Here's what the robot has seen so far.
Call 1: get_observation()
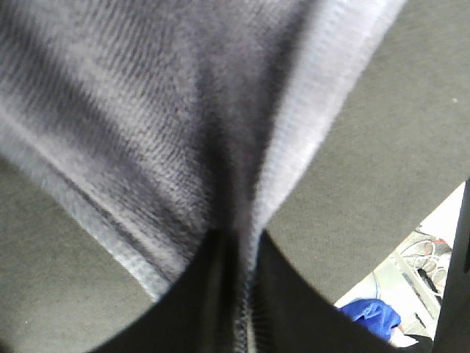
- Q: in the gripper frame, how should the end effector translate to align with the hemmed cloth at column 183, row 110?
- 15 mm left / 48 mm up
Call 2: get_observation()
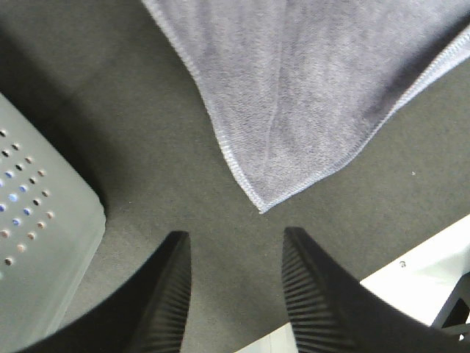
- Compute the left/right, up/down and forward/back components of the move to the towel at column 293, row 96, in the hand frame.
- 41 mm right / 28 mm up / 132 mm forward
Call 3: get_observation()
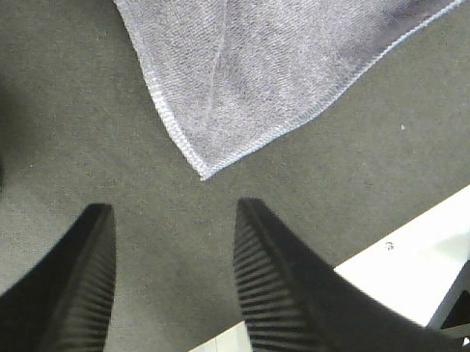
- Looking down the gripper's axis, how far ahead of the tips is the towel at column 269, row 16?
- About 132 mm
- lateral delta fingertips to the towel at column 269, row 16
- 51 mm right
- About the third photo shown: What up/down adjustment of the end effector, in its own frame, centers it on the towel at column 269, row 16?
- 33 mm up
